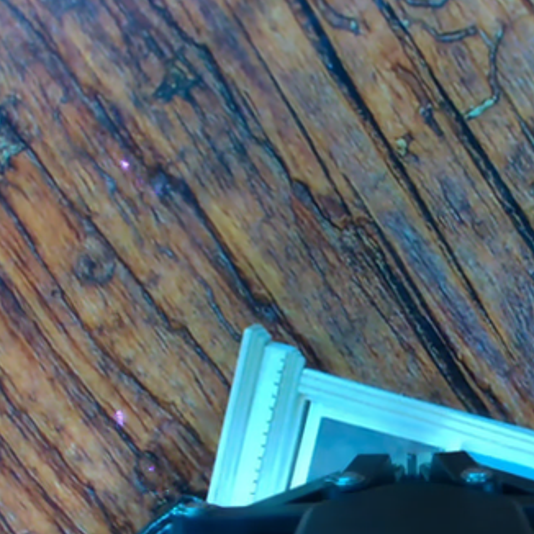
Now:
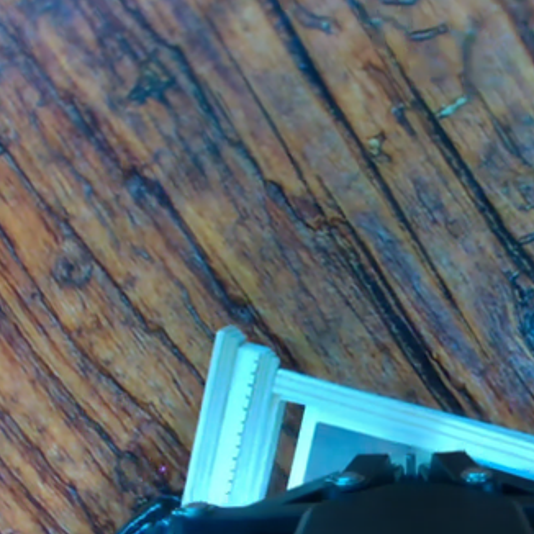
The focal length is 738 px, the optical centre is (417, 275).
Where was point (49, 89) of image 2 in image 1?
[74, 85]
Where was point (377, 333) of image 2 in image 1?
[402, 333]
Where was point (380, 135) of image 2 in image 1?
[408, 135]
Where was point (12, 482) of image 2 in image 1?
[28, 482]
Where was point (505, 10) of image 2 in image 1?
[533, 13]
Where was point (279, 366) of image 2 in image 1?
[304, 365]
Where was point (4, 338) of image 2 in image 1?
[22, 335]
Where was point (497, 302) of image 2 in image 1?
[523, 303]
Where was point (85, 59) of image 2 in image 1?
[111, 56]
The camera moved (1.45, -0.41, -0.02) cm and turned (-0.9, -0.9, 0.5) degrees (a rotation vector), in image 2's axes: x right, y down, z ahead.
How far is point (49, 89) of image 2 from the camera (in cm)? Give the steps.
Match in image 1: (74, 85)
Lens distortion: small
Without the rotation = (74, 85) rotated by (0.9, 0.9, -0.5) degrees = (85, 77)
Shift in x = 85 - 49 = 36 px
Pixels from centre = 85 - 417 = -332 px
Depth = (focal length * move right - pixels from centre * move ahead) / shift = (738 * 1.45 - (-332) * (-0.02)) / 36 = (1070.1 - 6.64) / 36 = 1063.46 / 36 = 29.5 cm
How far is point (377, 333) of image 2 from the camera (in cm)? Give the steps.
Match in image 1: (402, 333)
Lens distortion: small
Without the rotation = (402, 333) rotated by (0.9, 0.9, -0.5) degrees = (414, 321)
Shift in x = 414 - 377 = 37 px
Pixels from centre = 414 - 417 = -3 px
Depth = (focal length * move right - pixels from centre * move ahead) / shift = (738 * 1.45 - (-3) * (-0.02)) / 37 = (1070.1 - 0.06) / 37 = 1070.04 / 37 = 28.9 cm
